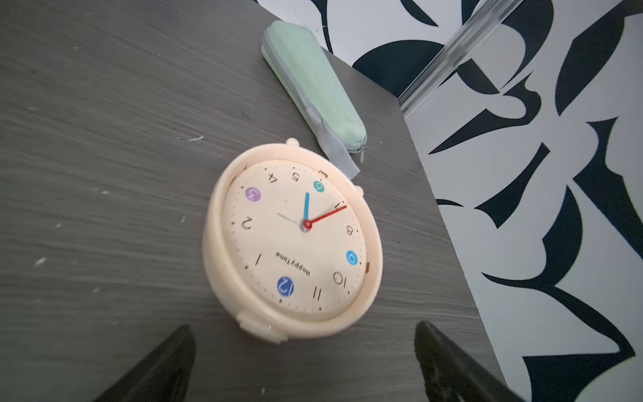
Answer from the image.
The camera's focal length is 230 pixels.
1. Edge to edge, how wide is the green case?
Approx. 6.1 centimeters
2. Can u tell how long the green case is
Approx. 16.9 centimeters
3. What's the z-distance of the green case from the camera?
Approx. 24.6 centimeters
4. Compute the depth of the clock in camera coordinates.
Approx. 14.8 centimeters
